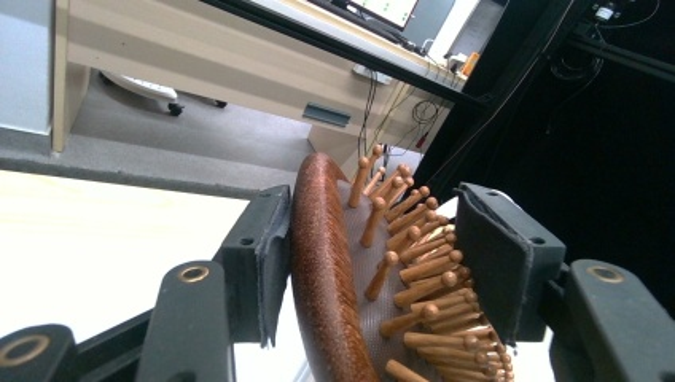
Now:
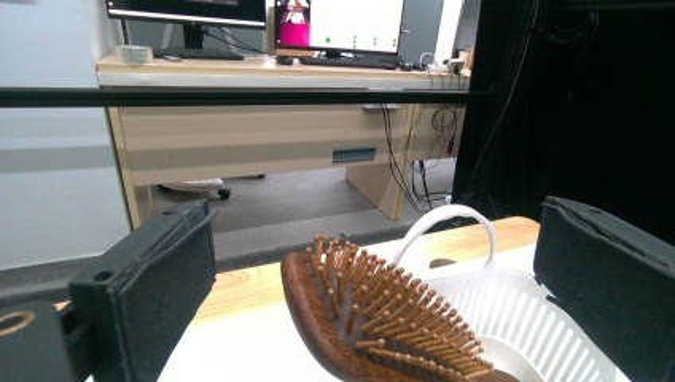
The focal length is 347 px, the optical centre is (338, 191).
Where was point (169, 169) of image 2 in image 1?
[118, 57]
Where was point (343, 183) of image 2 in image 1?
[303, 142]
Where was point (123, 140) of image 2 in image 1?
[67, 1]
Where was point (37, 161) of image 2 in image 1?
out of view
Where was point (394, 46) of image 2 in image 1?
[402, 21]
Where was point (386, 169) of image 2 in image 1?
[353, 141]
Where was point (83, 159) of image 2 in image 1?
[3, 1]
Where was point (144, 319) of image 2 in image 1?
on the gripper
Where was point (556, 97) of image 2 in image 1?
[535, 129]
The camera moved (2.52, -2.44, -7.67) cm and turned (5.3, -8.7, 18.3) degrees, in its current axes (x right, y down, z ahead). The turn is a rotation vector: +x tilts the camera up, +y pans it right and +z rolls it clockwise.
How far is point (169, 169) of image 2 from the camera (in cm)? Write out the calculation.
Same point in image 1: (118, 57)
Lens distortion: small
With the camera's turn undone = (118, 57) rotated by (-5.3, 8.7, -18.3) degrees = (167, 161)
Shift in y = 161 − 169 = -8 px, too small to triangulate
Depth ≈ 126.8 cm
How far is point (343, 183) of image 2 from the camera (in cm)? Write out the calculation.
Same point in image 1: (303, 142)
Lens distortion: small
With the camera's turn undone = (303, 142) rotated by (-5.3, 8.7, -18.3) degrees = (347, 179)
Shift in x = 347 − 343 = 4 px, too small to triangulate
Depth ≈ 214.2 cm
